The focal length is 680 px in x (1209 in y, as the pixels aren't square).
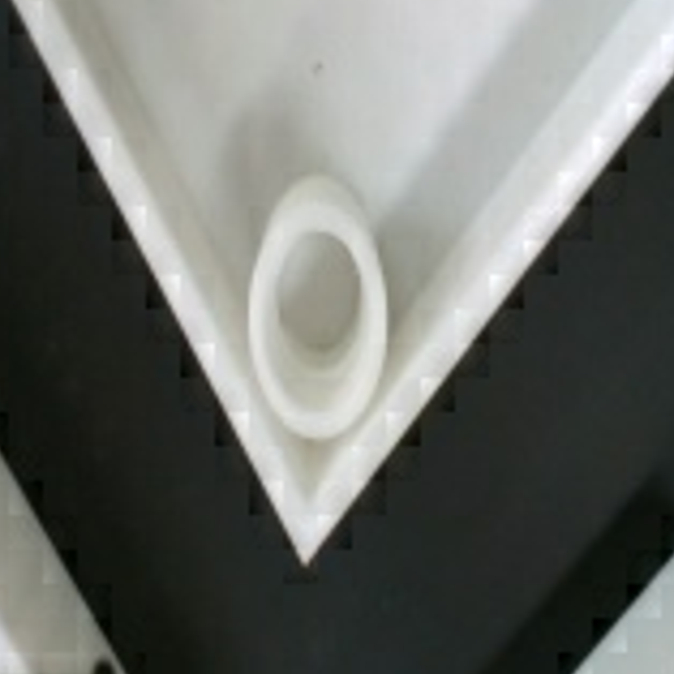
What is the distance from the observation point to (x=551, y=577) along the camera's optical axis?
200 mm

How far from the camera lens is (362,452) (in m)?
0.16

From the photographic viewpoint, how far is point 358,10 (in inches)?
6.84

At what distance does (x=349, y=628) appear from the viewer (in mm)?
202

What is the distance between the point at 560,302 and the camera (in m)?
0.19

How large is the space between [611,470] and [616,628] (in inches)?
1.03

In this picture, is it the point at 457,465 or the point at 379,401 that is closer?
the point at 379,401

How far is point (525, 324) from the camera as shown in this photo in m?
0.19

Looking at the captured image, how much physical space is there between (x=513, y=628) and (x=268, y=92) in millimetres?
114

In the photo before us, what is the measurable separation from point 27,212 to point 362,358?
0.09 m

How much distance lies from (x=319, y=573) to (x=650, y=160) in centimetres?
11.3

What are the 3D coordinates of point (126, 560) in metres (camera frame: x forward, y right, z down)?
(0.198, -0.061, 0.036)

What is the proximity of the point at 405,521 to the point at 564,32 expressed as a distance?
8.7cm

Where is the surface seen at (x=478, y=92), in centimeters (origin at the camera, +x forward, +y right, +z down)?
(17.7, 3.7, -3.6)

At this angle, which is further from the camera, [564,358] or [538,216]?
[564,358]

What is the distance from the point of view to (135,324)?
187mm

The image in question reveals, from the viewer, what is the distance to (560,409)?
0.19m

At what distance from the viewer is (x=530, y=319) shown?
0.19 m

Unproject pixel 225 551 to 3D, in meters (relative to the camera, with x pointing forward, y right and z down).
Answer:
(0.198, -0.032, 0.035)

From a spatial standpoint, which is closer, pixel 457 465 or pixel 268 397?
pixel 268 397

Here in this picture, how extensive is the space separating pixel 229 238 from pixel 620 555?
125mm
